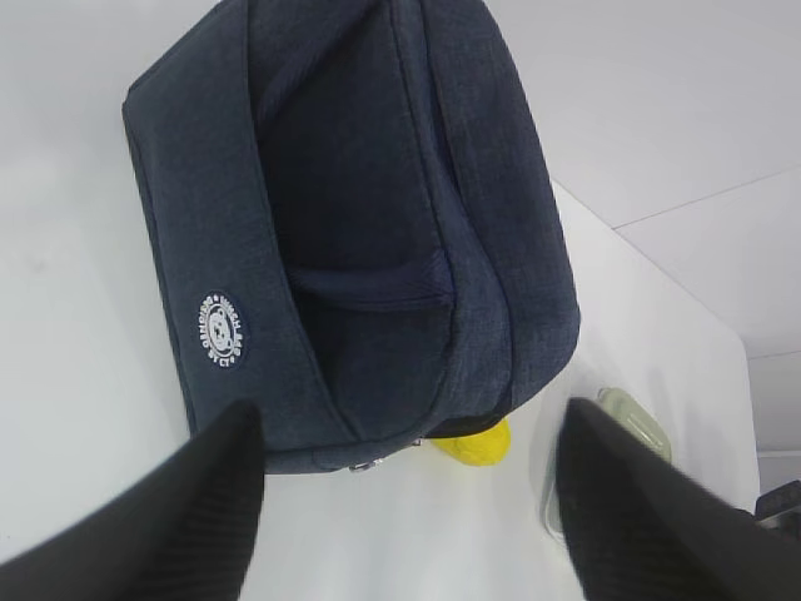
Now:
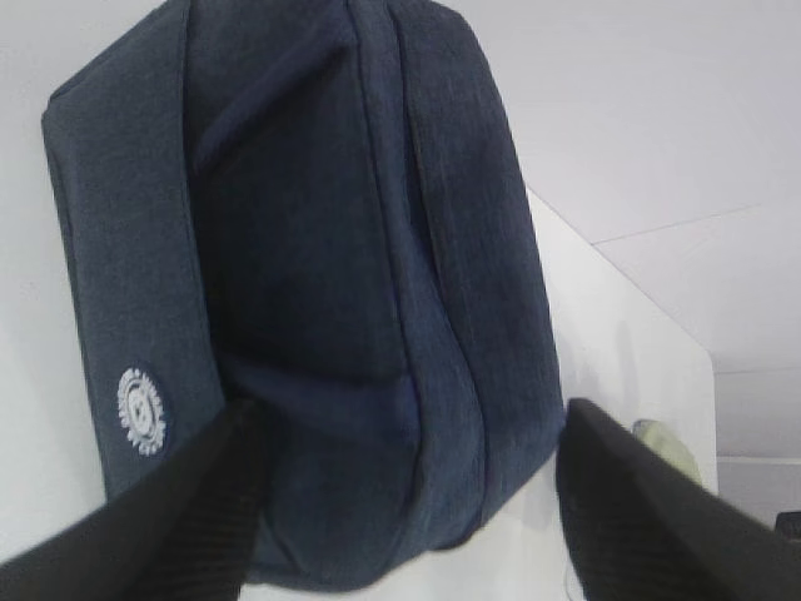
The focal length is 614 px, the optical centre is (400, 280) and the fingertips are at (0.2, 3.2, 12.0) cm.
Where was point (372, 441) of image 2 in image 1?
[415, 306]
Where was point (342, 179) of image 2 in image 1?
[380, 107]
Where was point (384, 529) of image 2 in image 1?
[430, 373]
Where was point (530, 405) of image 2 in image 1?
[549, 308]
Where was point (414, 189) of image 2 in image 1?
[440, 131]
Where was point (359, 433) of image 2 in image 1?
[405, 303]
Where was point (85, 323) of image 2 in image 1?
[167, 271]
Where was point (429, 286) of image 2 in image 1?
[457, 200]
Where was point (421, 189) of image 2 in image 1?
[445, 133]
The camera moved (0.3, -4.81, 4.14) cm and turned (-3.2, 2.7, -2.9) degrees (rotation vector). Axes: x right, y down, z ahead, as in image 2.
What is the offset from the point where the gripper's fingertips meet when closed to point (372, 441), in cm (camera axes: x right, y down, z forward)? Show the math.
Match in image 1: (415, 306)
Lens distortion: small
With the camera's turn undone = (415, 306) rotated by (3.2, -2.7, 2.9) degrees = (386, 272)
Disparity in y = 272 - 441 = -169 px
Pixels from centre = 272 - 280 = -8 px
Depth = (focal length * move down - pixels from centre * move ahead) / disparity = (614 * (-4.81) - (-8) * 4.14) / (-169) = (-2953.34 - (-33.12)) / (-169) = -2920.22 / (-169) = 17.3 cm
Right of the camera = (x - centre x) * depth / focal length = (372 - 400) * 17.3 / 614 = -0.8 cm
Down from the camera = (y - centre y) * depth / focal length = (441 - 280) * 17.3 / 614 = 4.5 cm
From the fingertips = (right, down, depth) - fingertips = (-0.8, 4.5, 17.3) - (0.2, 3.2, 12.0) = (-1.0, 1.3, 5.3) cm
Would closing now pinch that exact spot? no
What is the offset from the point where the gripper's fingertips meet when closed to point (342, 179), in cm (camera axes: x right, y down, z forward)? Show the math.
Match in image 1: (380, 107)
Lens distortion: small
With the camera's turn undone = (380, 107) rotated by (3.2, -2.7, 2.9) degrees = (360, 67)
Disparity in y = 67 - 179 = -112 px
Pixels from centre = 67 - 280 = -213 px
Depth = (focal length * move down - pixels from centre * move ahead) / disparity = (614 * (-4.81) - (-213) * 4.14) / (-112) = (-2953.34 - (-881.82)) / (-112) = -2071.52 / (-112) = 18.5 cm
Right of the camera = (x - centre x) * depth / focal length = (342 - 400) * 18.5 / 614 = -1.7 cm
Down from the camera = (y - centre y) * depth / focal length = (179 - 280) * 18.5 / 614 = -3.0 cm
From the fingertips = (right, down, depth) - fingertips = (-1.7, -3.0, 18.5) - (0.2, 3.2, 12.0) = (-1.9, -6.2, 6.5) cm
Would closing now pinch that exact spot? no
